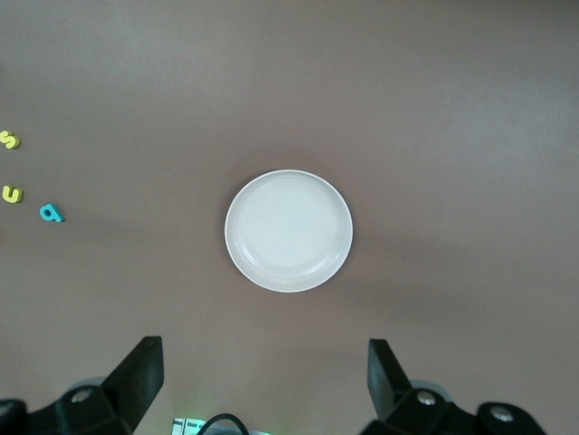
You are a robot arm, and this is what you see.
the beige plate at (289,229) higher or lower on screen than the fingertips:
higher
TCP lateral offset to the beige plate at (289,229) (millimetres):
right 12
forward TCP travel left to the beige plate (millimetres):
401
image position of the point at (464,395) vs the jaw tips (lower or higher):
lower
